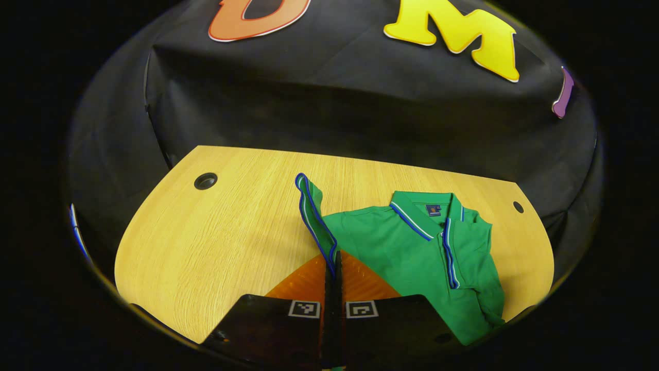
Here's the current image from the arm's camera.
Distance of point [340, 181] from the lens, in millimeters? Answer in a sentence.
Point [340, 181] sits about 306 mm away.
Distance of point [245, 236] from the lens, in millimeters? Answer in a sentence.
Point [245, 236] sits about 201 mm away.
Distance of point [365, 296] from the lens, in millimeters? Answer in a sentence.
Point [365, 296] sits about 74 mm away.
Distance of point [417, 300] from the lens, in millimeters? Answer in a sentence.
Point [417, 300] sits about 56 mm away.
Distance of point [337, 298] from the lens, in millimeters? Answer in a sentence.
Point [337, 298] sits about 73 mm away.
